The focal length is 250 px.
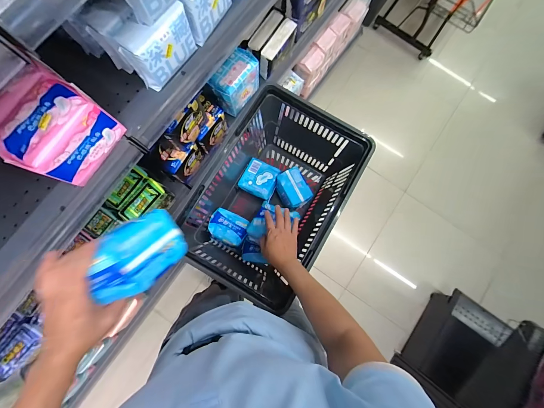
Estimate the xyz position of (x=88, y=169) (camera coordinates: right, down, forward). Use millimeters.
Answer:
(-296, -56, 402)

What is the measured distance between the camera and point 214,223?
2.255ft

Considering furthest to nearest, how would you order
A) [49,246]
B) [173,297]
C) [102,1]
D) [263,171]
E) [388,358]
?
1. [173,297]
2. [388,358]
3. [263,171]
4. [49,246]
5. [102,1]

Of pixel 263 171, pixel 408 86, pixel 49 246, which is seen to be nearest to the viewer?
pixel 49 246

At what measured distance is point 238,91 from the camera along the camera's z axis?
704mm

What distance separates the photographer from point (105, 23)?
0.369 meters

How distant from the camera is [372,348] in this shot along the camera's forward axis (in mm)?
342

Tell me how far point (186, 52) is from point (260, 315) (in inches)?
18.57

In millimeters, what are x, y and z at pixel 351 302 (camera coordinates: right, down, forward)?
(381, 477, 1202)

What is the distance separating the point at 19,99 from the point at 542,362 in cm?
121.8

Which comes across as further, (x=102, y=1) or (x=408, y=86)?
(x=408, y=86)

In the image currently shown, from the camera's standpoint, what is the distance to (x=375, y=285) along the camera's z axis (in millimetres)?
1218

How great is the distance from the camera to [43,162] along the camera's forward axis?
13.26 inches

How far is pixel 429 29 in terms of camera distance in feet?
4.507

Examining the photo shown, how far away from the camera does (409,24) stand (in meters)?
1.336

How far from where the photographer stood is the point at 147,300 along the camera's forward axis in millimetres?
1024

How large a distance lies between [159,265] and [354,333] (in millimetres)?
288

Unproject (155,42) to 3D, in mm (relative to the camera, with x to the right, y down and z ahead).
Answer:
(-174, -241, 372)

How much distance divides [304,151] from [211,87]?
1.064 ft

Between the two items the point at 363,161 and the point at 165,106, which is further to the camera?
the point at 363,161

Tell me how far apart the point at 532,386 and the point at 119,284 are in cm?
100.9

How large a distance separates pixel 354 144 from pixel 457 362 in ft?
2.741

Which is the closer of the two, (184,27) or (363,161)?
(184,27)
